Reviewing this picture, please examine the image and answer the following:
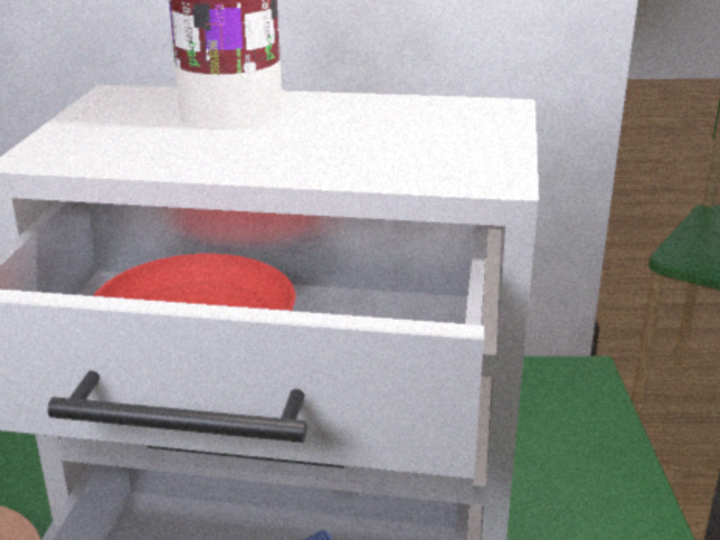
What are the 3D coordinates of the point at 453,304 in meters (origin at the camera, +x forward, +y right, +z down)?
(0.659, 0.065, 0.024)

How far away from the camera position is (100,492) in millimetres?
737

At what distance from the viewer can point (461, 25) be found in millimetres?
980

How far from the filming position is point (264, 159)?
61.9 centimetres

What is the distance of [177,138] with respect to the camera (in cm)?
65.4

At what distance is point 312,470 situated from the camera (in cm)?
65.9

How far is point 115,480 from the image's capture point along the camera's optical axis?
2.521 ft

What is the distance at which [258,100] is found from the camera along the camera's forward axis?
668 mm

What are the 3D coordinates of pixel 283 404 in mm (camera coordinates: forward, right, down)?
(495, -40, 70)

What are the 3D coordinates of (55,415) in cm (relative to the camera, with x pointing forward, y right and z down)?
(47.5, -15.5, 7.4)

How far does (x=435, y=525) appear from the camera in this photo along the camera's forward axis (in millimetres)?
772

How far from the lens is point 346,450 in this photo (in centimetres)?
50.3

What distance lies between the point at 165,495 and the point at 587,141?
0.580m
